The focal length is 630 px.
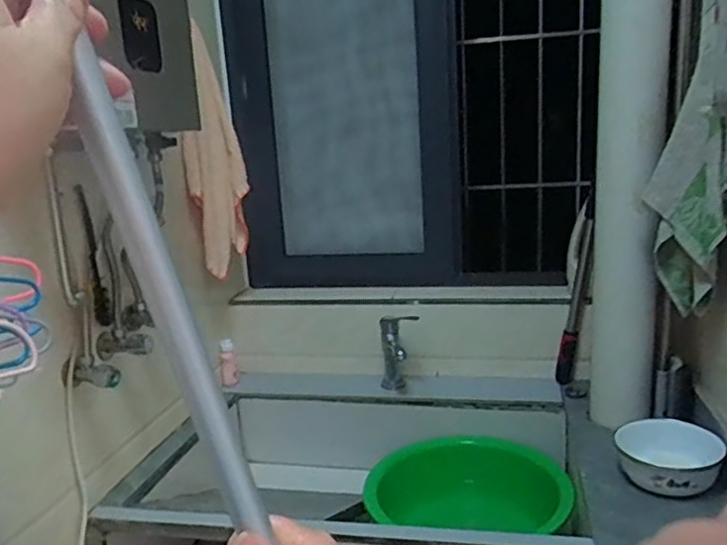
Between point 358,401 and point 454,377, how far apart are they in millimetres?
225

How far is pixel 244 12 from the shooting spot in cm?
143.5

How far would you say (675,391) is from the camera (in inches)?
43.09

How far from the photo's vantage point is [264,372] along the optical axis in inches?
60.25

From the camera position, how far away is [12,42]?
234 millimetres

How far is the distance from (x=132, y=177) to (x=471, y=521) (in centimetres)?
114.8

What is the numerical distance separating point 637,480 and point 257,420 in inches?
33.26

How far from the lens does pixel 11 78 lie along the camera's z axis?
0.760 feet

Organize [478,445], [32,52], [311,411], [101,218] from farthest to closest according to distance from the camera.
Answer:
[311,411] → [478,445] → [101,218] → [32,52]

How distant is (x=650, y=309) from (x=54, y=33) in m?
1.015

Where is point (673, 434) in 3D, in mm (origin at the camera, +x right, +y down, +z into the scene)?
(488, 255, 975)

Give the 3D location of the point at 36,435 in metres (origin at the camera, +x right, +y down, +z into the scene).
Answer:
(-0.491, 0.245, 0.951)

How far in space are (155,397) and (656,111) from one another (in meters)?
1.008

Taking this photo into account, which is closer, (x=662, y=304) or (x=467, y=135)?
(x=662, y=304)

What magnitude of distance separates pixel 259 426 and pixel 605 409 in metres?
0.764

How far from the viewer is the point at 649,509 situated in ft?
2.976

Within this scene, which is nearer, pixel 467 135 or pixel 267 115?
pixel 267 115

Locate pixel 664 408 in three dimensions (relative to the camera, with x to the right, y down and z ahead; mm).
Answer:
(537, 244, 1109)

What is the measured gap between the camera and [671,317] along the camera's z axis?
1.025m

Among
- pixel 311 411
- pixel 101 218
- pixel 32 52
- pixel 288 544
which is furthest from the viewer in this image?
pixel 311 411

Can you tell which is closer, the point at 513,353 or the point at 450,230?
the point at 513,353

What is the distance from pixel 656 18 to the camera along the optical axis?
0.739m

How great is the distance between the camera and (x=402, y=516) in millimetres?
1280
